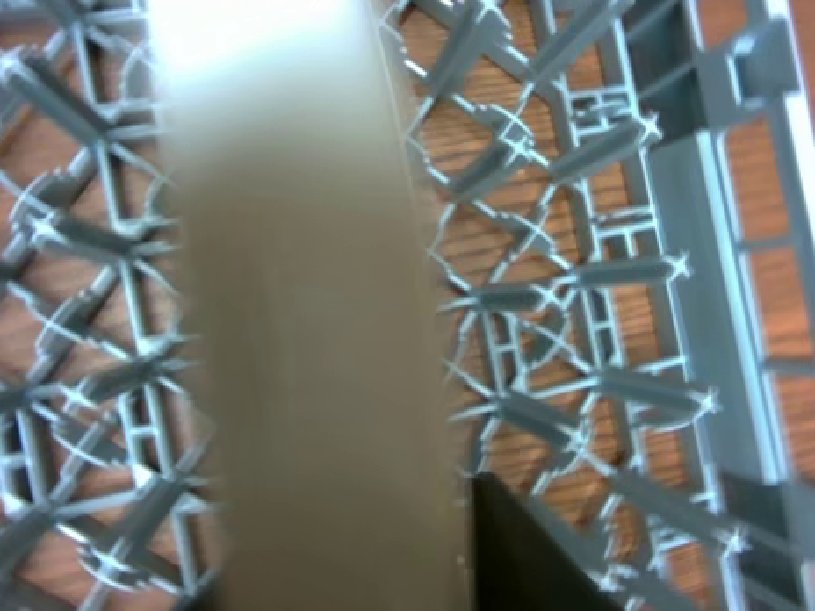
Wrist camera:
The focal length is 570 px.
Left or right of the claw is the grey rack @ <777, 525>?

Right.

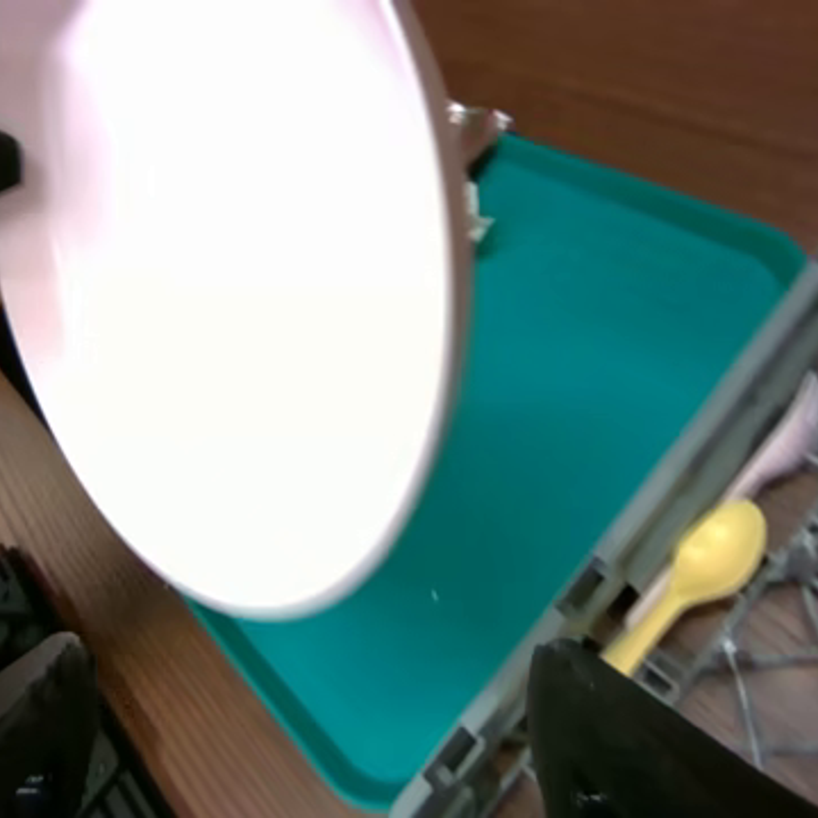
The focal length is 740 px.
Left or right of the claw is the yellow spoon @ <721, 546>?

Right.

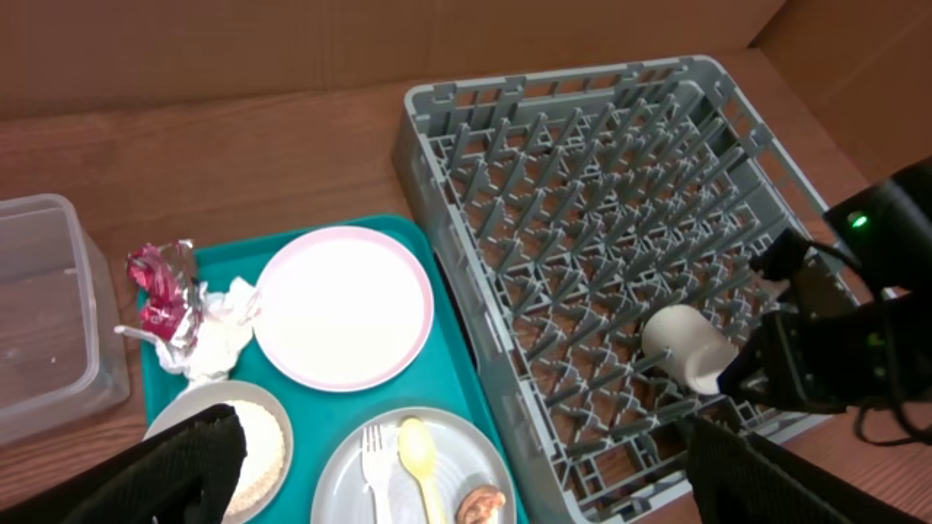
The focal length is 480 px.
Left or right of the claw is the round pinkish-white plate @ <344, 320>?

Left.

